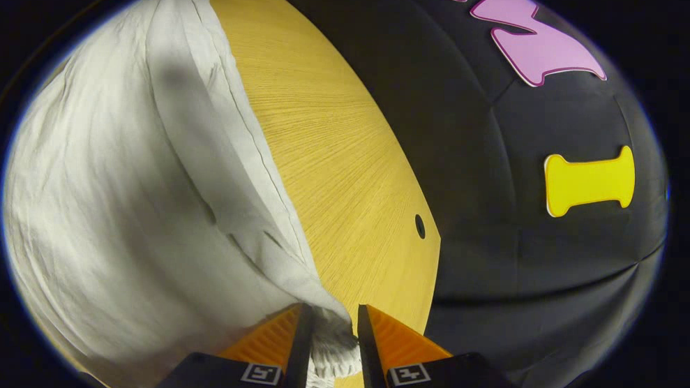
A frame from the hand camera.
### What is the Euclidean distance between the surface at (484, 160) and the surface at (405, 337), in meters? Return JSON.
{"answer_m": 0.470}

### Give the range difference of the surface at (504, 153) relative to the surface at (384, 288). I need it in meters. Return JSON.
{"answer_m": 0.128}

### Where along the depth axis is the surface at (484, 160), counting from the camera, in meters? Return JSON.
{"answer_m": 0.423}

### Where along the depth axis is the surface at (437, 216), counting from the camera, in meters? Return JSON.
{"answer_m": 0.579}

